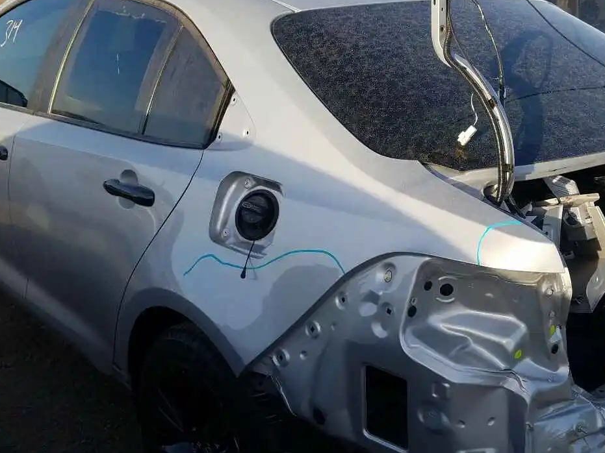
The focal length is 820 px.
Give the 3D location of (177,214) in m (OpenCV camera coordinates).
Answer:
(-0.37, -0.04, 2.46)

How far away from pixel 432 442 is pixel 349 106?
954 millimetres

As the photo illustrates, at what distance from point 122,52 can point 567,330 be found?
1804 millimetres

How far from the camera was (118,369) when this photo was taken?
2920 mm

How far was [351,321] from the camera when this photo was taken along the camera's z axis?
1993 millimetres

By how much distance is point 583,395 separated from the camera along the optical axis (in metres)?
1.95

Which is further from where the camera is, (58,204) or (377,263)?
(58,204)

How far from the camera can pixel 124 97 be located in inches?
114

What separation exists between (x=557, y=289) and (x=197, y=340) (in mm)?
1082

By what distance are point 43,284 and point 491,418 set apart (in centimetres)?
209

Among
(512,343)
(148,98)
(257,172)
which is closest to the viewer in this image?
(512,343)

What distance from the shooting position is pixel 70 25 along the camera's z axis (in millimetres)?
3234

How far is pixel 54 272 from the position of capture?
3.21 meters

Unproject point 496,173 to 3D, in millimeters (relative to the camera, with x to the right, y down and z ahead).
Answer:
(527, -144, 2192)

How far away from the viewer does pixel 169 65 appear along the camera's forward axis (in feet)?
8.91

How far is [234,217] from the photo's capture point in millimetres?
2315

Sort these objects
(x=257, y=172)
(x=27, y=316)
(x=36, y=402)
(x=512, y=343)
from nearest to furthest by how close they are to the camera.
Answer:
(x=512, y=343), (x=257, y=172), (x=36, y=402), (x=27, y=316)

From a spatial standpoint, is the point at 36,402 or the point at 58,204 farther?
the point at 36,402

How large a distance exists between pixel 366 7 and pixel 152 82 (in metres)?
0.76

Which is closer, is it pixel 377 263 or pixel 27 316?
pixel 377 263

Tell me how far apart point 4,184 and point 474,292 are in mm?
2259

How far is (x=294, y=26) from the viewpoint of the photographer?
99.5 inches

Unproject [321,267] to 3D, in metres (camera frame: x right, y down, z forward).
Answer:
(0.05, 0.10, 2.06)
